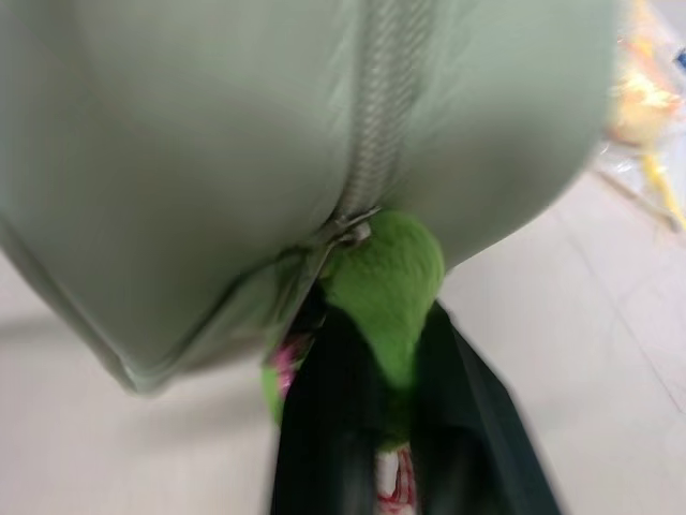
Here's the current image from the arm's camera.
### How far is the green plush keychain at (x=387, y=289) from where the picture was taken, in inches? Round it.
3 in from the camera.

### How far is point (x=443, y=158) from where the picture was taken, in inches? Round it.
3 in from the camera.

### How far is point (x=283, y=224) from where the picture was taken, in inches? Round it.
3 in from the camera.

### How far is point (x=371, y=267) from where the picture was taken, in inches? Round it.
3 in from the camera.

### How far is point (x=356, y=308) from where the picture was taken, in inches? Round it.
3 in from the camera.

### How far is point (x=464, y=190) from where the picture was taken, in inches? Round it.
3 in from the camera.

